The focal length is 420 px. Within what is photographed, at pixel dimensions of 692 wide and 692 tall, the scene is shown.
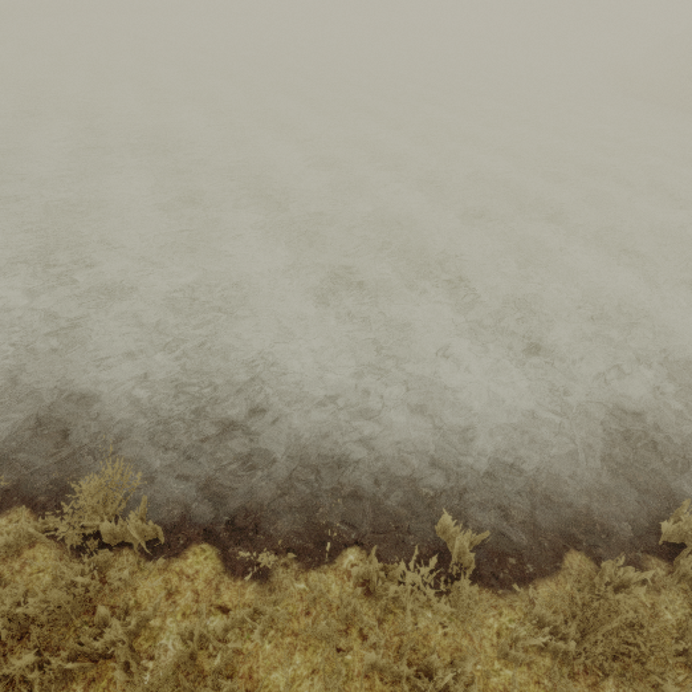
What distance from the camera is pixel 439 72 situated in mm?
34682

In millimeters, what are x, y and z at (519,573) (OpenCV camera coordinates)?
(1605, 2127, 3949)

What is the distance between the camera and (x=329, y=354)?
639cm

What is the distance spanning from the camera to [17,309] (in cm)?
650

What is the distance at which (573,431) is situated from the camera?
5.55 metres

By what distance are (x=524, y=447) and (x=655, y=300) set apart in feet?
18.0

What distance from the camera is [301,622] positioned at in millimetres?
3414

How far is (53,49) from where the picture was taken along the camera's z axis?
28.8 meters

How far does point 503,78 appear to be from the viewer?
3312 cm

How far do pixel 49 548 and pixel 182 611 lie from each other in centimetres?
141

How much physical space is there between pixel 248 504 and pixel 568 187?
45.9ft

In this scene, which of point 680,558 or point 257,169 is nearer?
point 680,558

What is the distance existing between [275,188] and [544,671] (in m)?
11.4

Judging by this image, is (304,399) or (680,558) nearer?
(680,558)

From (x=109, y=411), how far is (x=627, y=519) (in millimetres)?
5991

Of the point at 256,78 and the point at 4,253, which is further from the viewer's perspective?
the point at 256,78

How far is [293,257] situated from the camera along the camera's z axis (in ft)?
28.7

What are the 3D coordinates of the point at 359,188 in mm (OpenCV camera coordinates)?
(366, -4423, 12255)

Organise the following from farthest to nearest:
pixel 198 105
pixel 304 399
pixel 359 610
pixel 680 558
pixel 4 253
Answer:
pixel 198 105 > pixel 4 253 > pixel 304 399 > pixel 680 558 > pixel 359 610

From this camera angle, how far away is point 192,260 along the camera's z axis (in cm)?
828

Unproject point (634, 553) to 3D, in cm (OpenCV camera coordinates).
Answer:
(282, 205, 423)

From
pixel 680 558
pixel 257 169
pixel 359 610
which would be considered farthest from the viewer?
pixel 257 169
